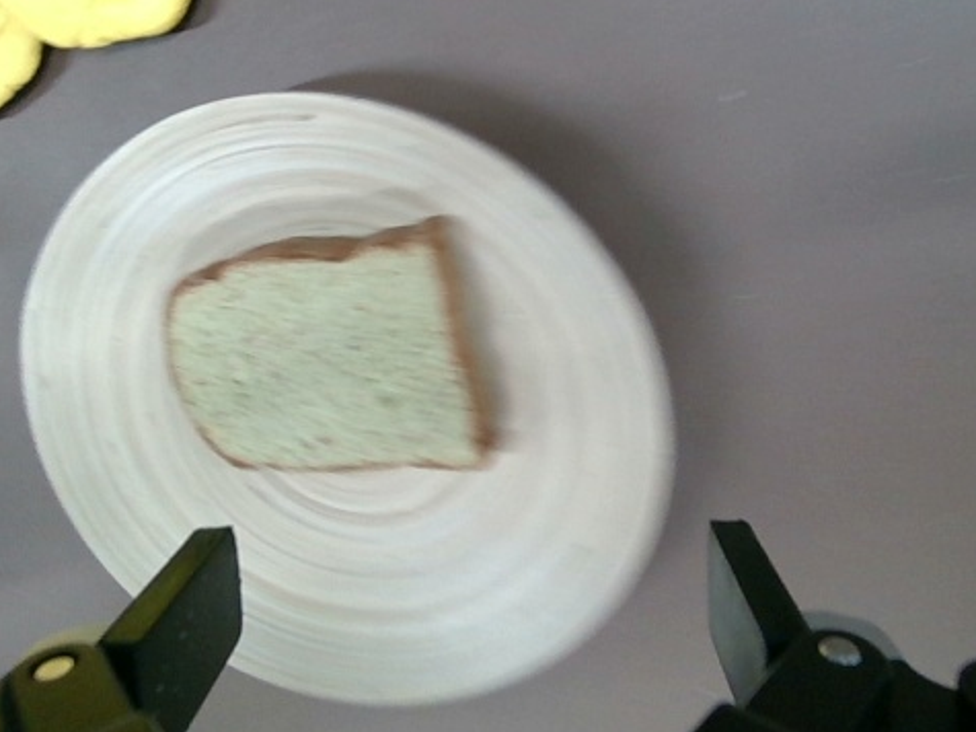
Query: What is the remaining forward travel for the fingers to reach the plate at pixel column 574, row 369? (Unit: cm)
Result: 17.4 centimetres ahead.
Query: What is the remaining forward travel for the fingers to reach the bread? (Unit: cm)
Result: 19.2 centimetres ahead.
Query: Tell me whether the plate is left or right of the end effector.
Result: Going by the photo, right.
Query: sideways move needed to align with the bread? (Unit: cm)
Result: From here, 7.7 centimetres to the left.
